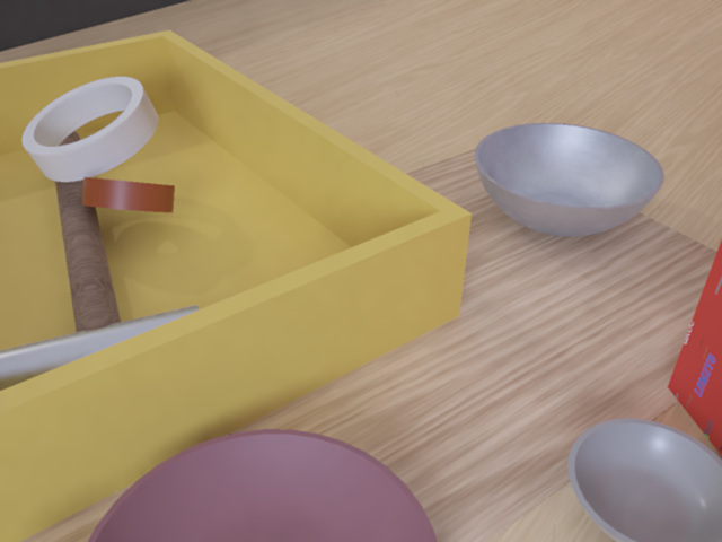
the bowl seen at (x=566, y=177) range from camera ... 57.7 centimetres
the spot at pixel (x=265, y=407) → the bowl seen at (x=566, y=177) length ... 32.8 centimetres
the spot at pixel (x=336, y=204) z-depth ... 50.1 centimetres
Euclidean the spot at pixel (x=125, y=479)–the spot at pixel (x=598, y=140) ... 42.8 centimetres
